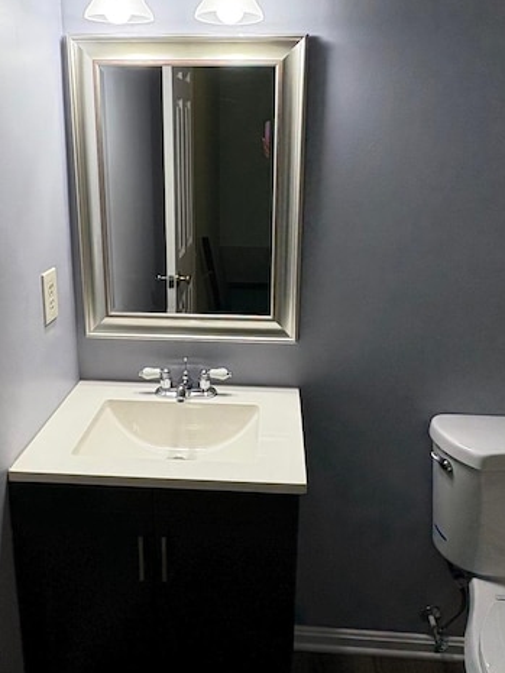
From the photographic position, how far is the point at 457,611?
1.90 m

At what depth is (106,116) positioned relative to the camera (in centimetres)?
153

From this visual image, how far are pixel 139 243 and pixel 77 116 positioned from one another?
0.36 m

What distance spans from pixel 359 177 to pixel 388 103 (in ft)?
0.62

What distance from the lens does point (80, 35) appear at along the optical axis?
1.45m

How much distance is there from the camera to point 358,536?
1.85m

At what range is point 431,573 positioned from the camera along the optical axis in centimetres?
188

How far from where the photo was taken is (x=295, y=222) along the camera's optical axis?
1.56 metres

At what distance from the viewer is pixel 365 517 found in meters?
1.83

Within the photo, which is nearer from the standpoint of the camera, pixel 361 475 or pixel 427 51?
pixel 427 51

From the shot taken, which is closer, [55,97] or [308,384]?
[55,97]

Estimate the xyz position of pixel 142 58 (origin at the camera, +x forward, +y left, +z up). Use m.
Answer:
(1.47, 0.27, 0.69)

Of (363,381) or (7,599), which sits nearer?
(7,599)

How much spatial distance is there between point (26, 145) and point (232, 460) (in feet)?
2.82

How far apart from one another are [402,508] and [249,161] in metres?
1.06

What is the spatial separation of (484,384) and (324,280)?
510 mm

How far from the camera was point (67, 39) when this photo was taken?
145cm

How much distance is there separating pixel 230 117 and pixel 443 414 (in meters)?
0.97

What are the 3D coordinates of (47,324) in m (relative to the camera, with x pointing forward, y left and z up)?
(1.47, 0.49, 0.03)

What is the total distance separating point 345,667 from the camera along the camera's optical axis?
1.92 m

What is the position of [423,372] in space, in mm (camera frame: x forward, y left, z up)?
(1680, -457, -91)
